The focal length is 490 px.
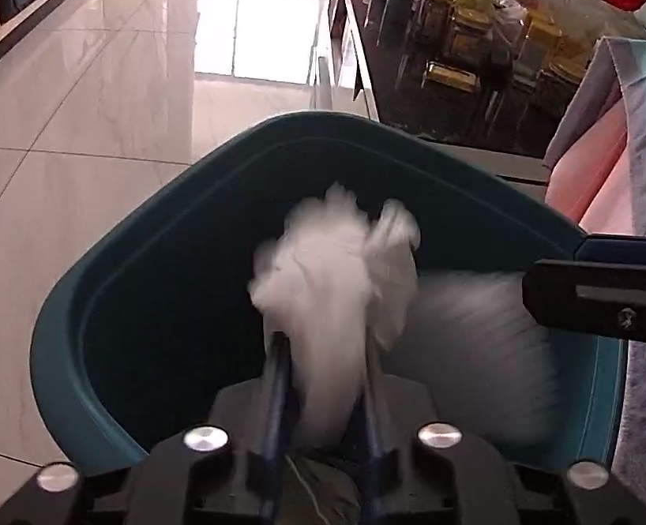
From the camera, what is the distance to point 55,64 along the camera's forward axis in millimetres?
1412

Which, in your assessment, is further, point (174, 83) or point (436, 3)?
point (174, 83)

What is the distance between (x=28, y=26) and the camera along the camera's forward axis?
60.23 inches

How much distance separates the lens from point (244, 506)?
0.07 metres

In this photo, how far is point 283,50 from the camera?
169.5cm

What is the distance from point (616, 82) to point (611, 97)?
0.060 feet

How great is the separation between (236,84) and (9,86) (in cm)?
78.2

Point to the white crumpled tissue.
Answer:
(339, 279)

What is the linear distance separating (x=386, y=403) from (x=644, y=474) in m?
0.08

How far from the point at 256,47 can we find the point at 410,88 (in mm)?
1083

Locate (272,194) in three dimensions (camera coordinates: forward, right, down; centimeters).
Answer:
(21.7, -2.3, -3.0)

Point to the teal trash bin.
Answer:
(125,311)

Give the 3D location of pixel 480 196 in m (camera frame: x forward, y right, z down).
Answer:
(0.202, 0.068, -0.028)

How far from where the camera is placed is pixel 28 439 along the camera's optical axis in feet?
2.11

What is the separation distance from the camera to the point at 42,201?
0.99 metres

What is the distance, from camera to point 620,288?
3.46 inches

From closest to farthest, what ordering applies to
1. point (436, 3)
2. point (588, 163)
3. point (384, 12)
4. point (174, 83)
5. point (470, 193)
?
point (470, 193) → point (588, 163) → point (436, 3) → point (384, 12) → point (174, 83)

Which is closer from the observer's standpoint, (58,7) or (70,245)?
(70,245)

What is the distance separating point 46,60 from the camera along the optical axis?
4.657ft
